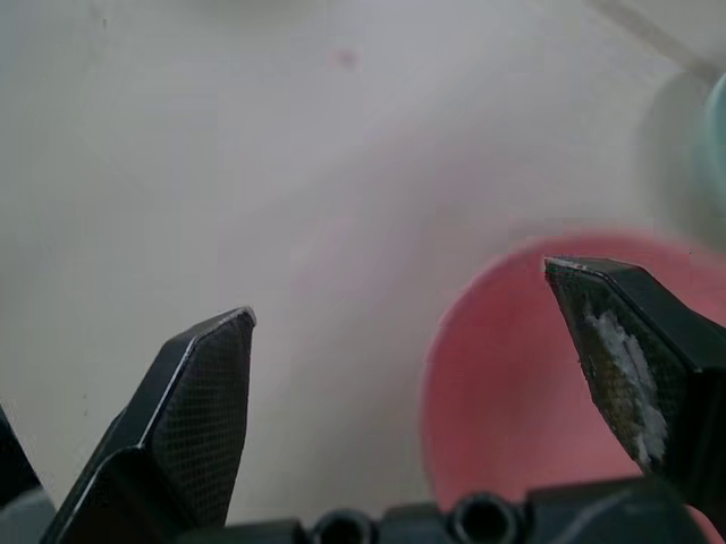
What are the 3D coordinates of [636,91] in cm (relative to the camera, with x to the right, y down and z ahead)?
(15.7, -10.1, 24.8)

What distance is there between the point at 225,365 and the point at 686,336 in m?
0.075

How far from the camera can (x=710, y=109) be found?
21.9 cm

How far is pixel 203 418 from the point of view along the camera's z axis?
74 millimetres

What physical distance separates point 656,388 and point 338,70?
24.2cm

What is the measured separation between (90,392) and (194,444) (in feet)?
0.589

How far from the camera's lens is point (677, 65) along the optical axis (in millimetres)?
255

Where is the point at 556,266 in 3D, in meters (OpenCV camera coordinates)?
(0.044, -0.001, 0.099)

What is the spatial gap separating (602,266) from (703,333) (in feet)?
0.073

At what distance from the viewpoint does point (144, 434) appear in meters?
0.061

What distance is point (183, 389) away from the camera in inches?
2.73

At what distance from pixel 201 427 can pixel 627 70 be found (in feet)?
0.959

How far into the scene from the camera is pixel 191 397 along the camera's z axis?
7.1 cm

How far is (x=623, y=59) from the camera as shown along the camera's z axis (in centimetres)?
25.7

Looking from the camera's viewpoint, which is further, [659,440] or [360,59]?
[360,59]

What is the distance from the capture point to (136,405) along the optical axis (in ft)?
0.214

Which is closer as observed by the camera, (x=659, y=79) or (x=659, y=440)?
(x=659, y=440)

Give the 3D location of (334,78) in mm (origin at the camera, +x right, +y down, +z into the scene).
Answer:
(-13, -112, 258)

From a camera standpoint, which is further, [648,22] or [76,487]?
[648,22]

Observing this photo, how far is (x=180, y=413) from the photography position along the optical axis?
6.8 centimetres
